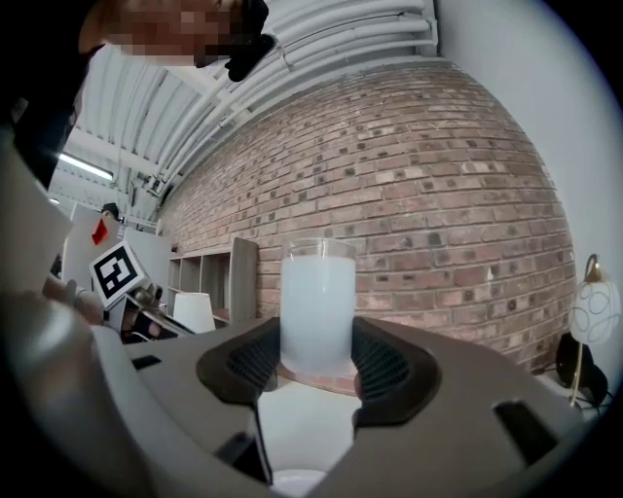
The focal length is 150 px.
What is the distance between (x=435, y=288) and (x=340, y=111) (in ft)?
3.022

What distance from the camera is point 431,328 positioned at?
0.332m

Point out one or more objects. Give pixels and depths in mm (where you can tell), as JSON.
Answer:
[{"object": "dish", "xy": [297, 481]}, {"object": "cup", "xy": [317, 303], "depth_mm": 83}]

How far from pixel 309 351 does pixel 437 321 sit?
1.518 feet

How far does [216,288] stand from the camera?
0.679m

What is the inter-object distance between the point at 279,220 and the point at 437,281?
62.6cm

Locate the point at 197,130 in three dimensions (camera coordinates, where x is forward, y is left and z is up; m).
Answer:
(1.021, 1.193, 1.174)

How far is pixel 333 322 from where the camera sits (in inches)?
3.29

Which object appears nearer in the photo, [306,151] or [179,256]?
[306,151]

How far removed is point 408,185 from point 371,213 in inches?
6.51

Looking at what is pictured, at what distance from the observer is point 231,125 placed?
1.178 metres

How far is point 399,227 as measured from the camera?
0.426 meters

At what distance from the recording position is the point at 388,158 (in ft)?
1.563

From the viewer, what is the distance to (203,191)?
3.723 feet

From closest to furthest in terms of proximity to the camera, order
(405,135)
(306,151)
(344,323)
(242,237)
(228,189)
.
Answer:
(344,323) < (405,135) < (306,151) < (242,237) < (228,189)

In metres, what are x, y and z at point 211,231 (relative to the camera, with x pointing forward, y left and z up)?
(0.905, 0.719, 0.103)

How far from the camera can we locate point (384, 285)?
1.368 ft

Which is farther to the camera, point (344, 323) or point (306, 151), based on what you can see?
point (306, 151)
